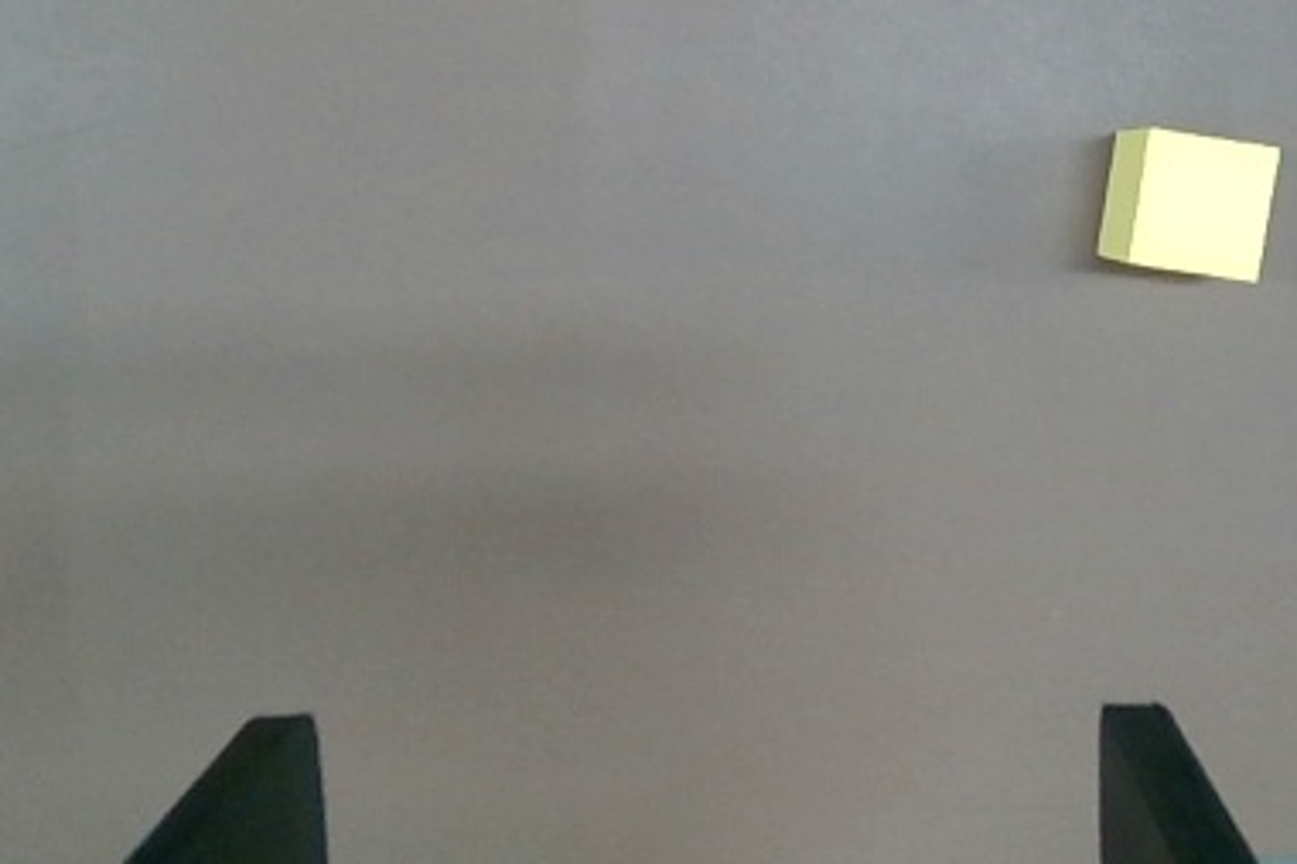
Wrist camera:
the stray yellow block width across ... 7.4 cm
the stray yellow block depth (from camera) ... 59.0 cm
